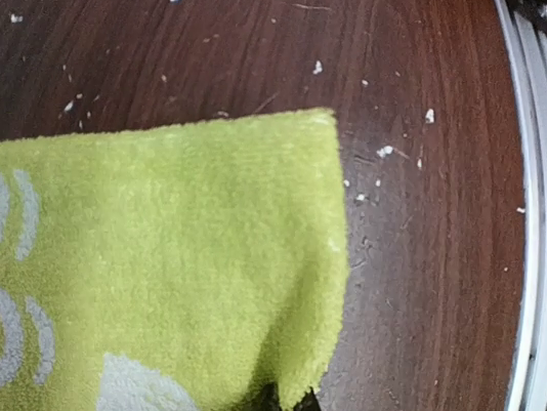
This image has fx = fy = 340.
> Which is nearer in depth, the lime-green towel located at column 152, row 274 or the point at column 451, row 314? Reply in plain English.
Between the lime-green towel located at column 152, row 274 and the point at column 451, row 314, the one more in the foreground is the lime-green towel located at column 152, row 274.
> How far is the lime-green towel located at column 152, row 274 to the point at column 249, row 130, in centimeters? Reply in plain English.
In the real scene, the lime-green towel located at column 152, row 274 and the point at column 249, row 130 are separated by 4.3 cm, point to point.
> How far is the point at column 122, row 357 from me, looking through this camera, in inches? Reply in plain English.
Measured from the camera, the point at column 122, row 357 is 3.0 in away.
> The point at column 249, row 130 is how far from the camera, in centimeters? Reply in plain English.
The point at column 249, row 130 is at a depth of 8.4 cm.
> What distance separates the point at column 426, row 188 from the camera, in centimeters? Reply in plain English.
The camera is separated from the point at column 426, row 188 by 12.7 cm.
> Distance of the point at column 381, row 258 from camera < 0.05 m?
no
